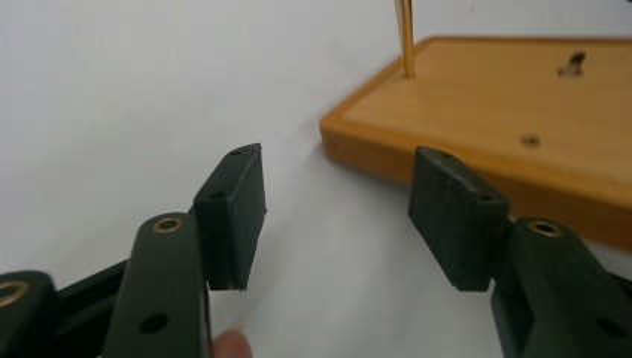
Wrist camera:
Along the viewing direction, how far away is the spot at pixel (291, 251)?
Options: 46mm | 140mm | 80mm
140mm
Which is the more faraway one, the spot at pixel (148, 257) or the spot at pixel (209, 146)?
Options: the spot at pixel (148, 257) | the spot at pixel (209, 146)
the spot at pixel (209, 146)
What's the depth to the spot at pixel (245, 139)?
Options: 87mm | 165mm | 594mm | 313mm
165mm
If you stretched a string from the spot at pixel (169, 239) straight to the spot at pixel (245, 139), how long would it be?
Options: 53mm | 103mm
103mm
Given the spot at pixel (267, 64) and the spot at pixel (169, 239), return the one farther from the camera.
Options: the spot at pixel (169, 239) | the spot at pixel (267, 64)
the spot at pixel (267, 64)
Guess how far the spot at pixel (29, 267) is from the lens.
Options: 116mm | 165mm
116mm
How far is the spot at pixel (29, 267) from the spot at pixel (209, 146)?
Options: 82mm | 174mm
82mm
